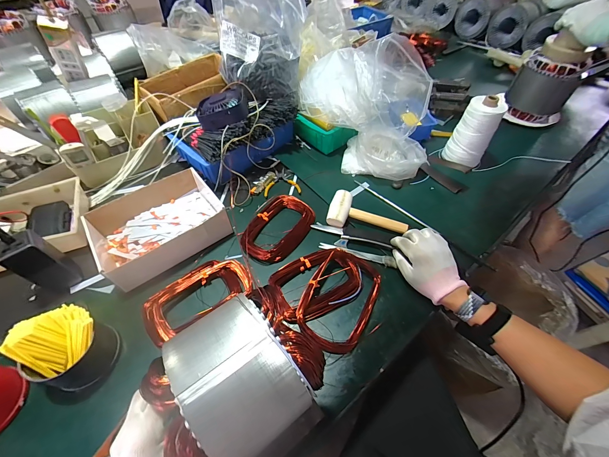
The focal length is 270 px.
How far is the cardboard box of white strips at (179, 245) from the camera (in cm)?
58.0
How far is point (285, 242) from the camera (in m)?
0.59
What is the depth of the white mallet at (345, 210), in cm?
60.4
